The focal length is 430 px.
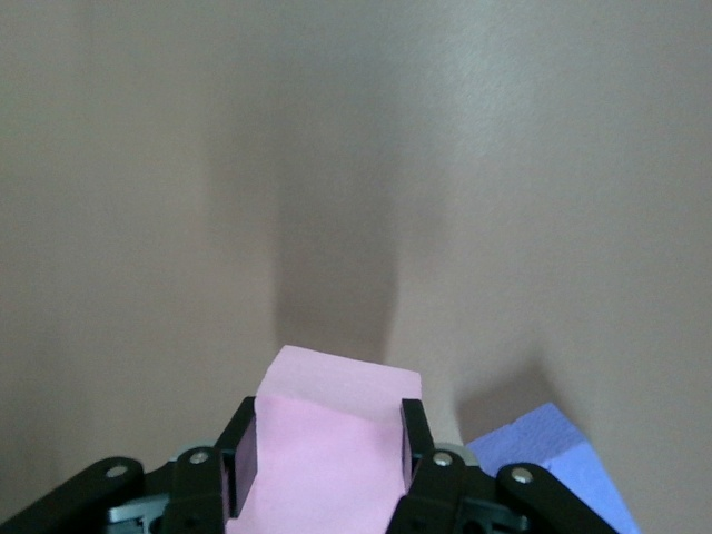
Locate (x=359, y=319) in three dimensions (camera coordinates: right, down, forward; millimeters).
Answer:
(0, 30, 267)

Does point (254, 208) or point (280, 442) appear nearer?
point (280, 442)

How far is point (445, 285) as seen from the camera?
260 millimetres

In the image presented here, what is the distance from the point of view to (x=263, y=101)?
0.890 ft

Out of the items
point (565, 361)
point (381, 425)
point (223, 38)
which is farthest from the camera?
point (223, 38)

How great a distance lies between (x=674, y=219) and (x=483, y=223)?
0.350 ft

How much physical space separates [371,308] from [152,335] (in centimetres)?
14.6

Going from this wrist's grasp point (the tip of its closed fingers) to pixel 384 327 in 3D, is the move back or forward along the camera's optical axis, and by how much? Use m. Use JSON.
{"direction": "forward", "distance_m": 0.101}

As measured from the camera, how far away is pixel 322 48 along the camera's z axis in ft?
0.873

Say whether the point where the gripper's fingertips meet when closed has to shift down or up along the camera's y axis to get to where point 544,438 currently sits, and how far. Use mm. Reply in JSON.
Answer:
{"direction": "down", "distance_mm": 24}

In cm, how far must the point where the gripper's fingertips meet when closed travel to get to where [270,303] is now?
12.6

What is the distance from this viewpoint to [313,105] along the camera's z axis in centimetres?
26.8

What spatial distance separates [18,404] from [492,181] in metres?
0.351

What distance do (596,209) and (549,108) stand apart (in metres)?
0.065

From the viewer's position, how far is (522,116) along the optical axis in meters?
0.252

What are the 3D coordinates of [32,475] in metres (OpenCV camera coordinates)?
(-0.227, 0.142, 0.297)

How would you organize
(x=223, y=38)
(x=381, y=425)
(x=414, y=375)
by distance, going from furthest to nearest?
(x=223, y=38) → (x=414, y=375) → (x=381, y=425)

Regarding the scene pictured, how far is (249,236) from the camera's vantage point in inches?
10.81

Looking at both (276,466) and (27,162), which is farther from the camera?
(27,162)

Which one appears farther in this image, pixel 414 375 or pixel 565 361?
pixel 565 361

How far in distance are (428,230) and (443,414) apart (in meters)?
0.112

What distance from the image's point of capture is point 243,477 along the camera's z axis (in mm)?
130

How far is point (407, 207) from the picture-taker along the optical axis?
0.262 meters

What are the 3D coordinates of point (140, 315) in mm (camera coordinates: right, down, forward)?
(-145, 29, 285)

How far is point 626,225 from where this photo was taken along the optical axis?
247mm

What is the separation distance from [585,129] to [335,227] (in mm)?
157

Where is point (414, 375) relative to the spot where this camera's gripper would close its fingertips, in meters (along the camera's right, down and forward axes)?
(0.035, -0.016, 0.028)
